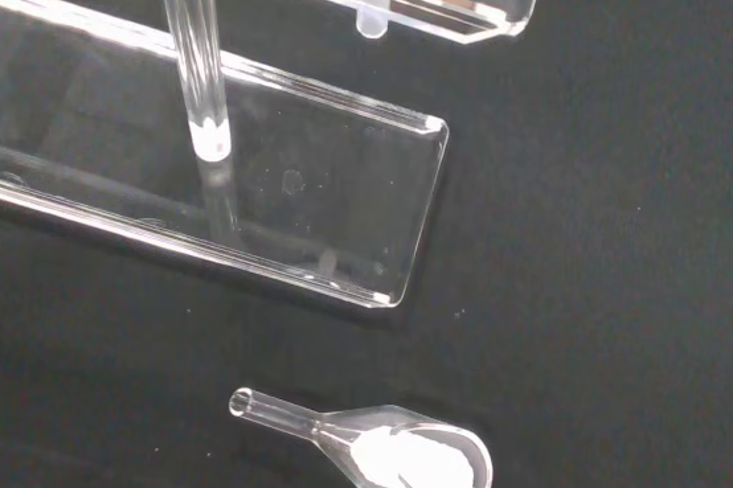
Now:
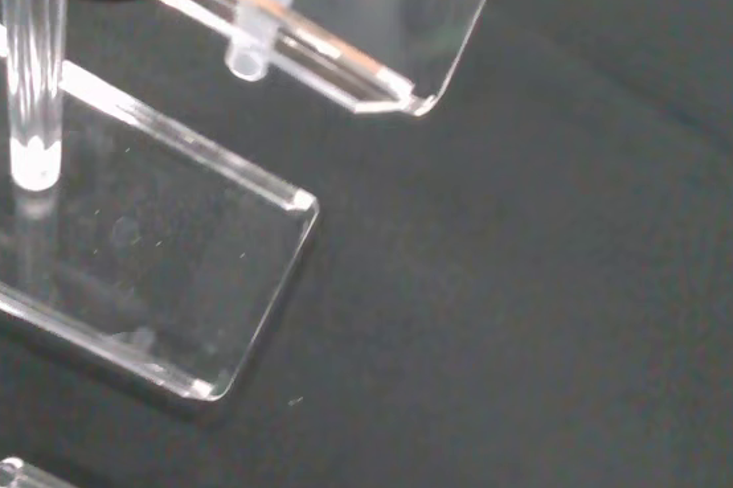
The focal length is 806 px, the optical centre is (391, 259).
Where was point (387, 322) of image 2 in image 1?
[529, 216]
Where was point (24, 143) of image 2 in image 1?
[200, 124]
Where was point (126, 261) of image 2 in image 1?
[298, 206]
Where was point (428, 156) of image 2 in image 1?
[540, 57]
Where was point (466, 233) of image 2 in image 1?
[590, 121]
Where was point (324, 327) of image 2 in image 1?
[474, 231]
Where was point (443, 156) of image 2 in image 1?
[556, 54]
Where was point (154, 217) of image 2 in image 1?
[312, 165]
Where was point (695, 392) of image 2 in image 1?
out of view
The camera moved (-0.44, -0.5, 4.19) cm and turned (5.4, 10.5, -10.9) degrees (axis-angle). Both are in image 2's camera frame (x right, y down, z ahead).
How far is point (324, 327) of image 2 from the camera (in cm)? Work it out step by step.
Match in image 1: (474, 231)
Lens distortion: small
With the camera's turn undone = (474, 231) rotated by (-5.4, -10.5, 10.9) degrees = (323, 309)
Disparity in y = 309 - 327 = -18 px
Pixels from centre = 309 - 259 = 50 px
Depth = (focal length * move down - pixels from centre * move ahead) / disparity = (806 * (-0.5) - 50 * 4.19) / (-18) = (-403 - 209.5) / (-18) = -612.5 / (-18) = 34.0 cm
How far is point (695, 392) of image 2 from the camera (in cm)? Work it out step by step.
Match in image 1: out of view, so can't triangulate
Depth by eye ~ 40.0 cm
